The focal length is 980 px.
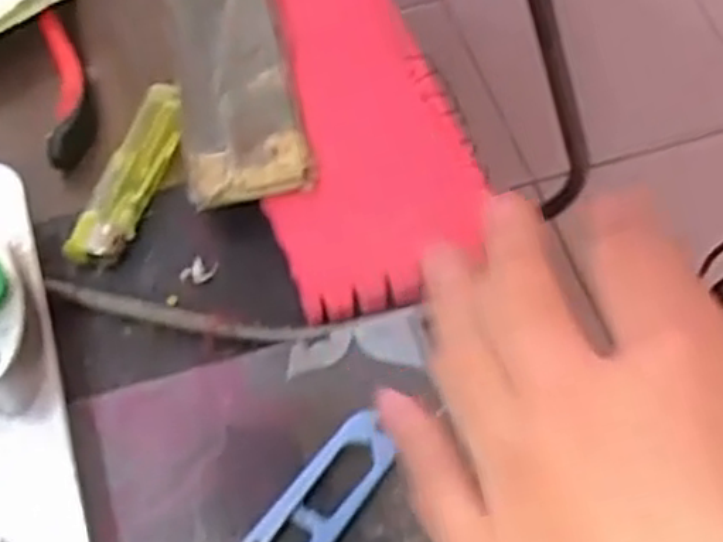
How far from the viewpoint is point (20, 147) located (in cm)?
38.8

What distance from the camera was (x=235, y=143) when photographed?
1.158ft

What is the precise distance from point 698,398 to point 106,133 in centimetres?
26.8

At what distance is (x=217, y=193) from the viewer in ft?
1.124

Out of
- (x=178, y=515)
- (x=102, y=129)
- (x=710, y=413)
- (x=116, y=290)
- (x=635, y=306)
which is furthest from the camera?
(x=102, y=129)

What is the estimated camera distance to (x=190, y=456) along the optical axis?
0.312 m

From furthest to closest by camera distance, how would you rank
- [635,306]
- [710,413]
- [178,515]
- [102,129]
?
[102,129], [178,515], [635,306], [710,413]

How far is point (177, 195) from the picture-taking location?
1.180ft

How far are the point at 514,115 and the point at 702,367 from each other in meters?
1.052

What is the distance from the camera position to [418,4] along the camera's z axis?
1314 mm

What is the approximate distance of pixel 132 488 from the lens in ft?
0.995

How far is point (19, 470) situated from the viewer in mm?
285

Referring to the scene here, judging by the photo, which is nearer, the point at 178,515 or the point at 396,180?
the point at 178,515

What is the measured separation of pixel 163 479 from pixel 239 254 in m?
0.087

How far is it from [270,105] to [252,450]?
12.9 cm

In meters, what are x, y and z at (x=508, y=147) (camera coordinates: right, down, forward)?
(0.174, -0.145, 1.210)

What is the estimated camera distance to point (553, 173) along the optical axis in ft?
3.939

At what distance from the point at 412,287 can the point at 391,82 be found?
0.088 meters

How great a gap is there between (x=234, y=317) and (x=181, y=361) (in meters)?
0.024

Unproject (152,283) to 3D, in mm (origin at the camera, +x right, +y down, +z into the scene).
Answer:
(-73, 4, 339)

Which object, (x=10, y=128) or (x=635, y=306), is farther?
(x=10, y=128)

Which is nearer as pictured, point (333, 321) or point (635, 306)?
point (635, 306)

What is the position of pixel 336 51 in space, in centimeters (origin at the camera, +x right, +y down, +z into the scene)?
(-1.0, -8.3, 38.2)
